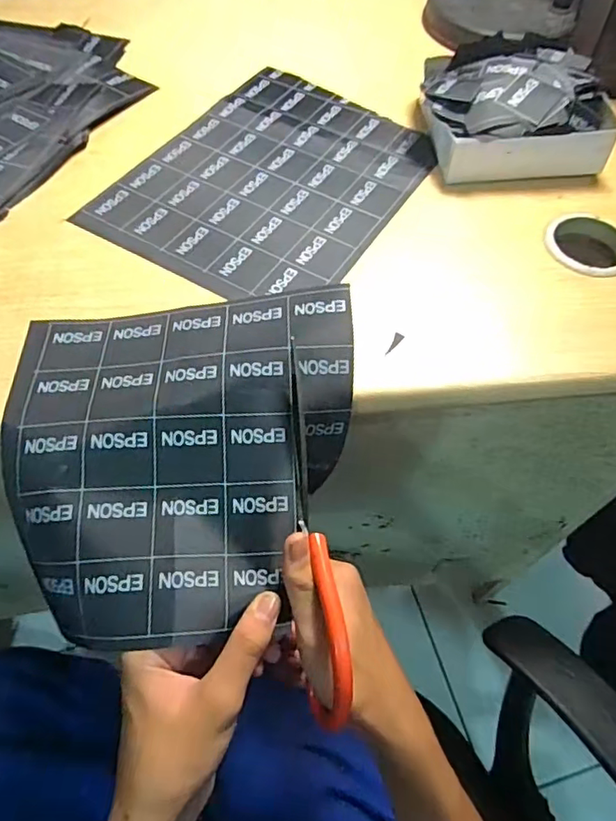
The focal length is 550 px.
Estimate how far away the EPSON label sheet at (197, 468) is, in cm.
32.9
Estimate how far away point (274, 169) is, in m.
0.45
